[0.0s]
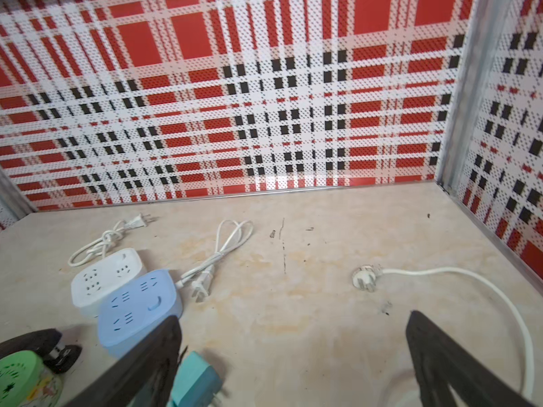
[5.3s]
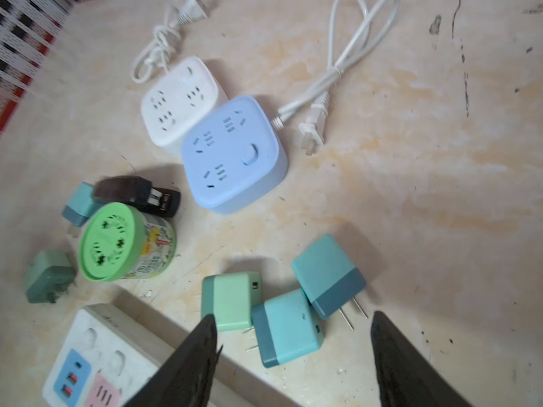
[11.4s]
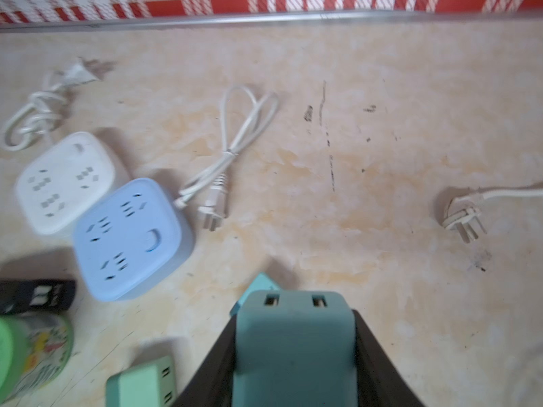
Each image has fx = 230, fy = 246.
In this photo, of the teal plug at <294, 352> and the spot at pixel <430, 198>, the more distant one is the spot at pixel <430, 198>.
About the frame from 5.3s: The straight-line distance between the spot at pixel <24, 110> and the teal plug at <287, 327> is 646 millimeters.
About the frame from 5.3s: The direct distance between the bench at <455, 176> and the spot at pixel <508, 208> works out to 39 millimeters.
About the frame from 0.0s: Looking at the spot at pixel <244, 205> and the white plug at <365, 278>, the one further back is the spot at pixel <244, 205>.
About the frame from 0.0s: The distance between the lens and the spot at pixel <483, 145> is 431 millimeters.
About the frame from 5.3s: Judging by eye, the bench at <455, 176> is 170 millimeters from the camera.
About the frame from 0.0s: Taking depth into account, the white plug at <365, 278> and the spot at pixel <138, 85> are 611 millimeters apart.
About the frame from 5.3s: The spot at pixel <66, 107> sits 432 millimeters from the camera.
